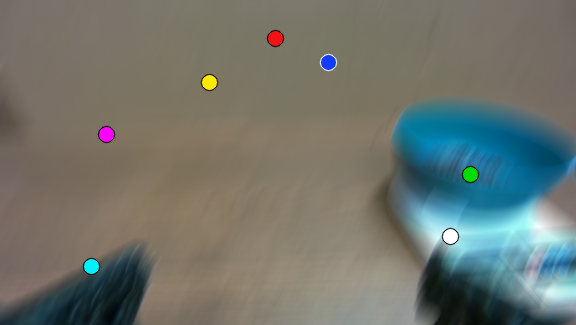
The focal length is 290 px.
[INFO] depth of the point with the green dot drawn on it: 0.255 m.
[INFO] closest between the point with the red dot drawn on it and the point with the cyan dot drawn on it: The point with the cyan dot drawn on it.
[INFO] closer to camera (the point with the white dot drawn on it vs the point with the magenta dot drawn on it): The point with the white dot drawn on it.
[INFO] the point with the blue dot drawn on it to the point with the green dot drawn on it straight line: 0.375 m.
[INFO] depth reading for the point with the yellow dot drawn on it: 0.565 m.
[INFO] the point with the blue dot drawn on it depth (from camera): 0.559 m.
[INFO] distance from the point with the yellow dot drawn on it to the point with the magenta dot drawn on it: 0.237 m.
